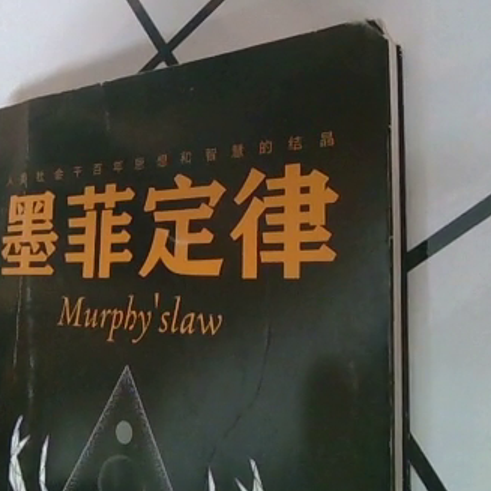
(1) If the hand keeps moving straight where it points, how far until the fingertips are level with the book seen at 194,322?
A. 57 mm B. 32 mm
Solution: A
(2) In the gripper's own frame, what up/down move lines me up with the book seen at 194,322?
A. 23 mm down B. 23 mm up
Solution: A
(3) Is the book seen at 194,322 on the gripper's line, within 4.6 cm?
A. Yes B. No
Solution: A
